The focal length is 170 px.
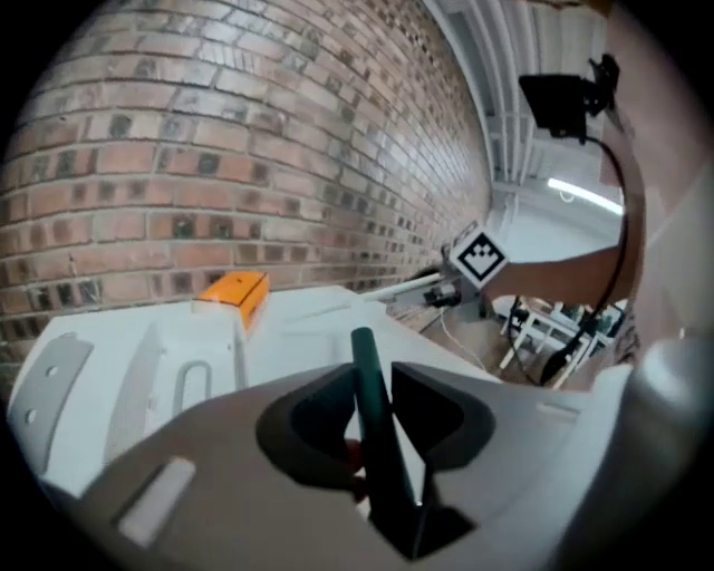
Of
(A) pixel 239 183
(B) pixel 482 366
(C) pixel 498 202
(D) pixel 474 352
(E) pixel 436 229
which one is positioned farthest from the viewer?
(C) pixel 498 202

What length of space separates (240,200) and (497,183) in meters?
3.651

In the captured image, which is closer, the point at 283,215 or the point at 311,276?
the point at 283,215

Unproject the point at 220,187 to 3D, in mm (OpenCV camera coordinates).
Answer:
(-273, -183, 238)

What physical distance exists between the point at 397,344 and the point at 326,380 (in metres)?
0.275

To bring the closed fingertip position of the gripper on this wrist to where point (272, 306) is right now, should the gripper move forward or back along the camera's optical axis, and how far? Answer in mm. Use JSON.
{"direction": "forward", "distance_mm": 236}

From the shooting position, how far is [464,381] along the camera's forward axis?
0.062 metres

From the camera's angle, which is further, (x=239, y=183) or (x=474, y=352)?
(x=474, y=352)

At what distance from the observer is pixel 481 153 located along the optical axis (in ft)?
4.249

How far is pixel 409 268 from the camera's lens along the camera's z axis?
957 millimetres

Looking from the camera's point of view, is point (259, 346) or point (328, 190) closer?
point (259, 346)

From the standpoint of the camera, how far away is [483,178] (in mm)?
1620

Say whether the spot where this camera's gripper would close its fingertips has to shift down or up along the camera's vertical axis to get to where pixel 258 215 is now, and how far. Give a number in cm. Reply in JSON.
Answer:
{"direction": "up", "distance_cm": 20.1}

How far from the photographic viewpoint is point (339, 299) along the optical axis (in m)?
0.465

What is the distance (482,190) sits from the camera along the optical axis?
1.729 metres

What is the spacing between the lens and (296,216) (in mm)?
381

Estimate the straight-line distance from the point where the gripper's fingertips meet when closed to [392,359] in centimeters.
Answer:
18.7

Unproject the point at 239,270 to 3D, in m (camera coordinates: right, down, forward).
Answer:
(-0.278, -0.029, 0.328)

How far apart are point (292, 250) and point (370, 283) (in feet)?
1.285

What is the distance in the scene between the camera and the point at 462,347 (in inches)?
64.21

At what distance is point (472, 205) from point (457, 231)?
1.539 feet

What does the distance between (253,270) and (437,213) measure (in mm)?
1038

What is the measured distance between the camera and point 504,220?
8.170ft

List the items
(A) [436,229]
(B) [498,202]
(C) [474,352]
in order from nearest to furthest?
(A) [436,229] < (C) [474,352] < (B) [498,202]

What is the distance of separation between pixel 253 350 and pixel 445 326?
2230mm

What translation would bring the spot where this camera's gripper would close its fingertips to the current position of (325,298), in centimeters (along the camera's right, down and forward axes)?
(-11.1, -1.2, 34.1)

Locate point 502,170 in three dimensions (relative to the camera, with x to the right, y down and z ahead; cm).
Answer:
(244.0, -198.8, 209.0)
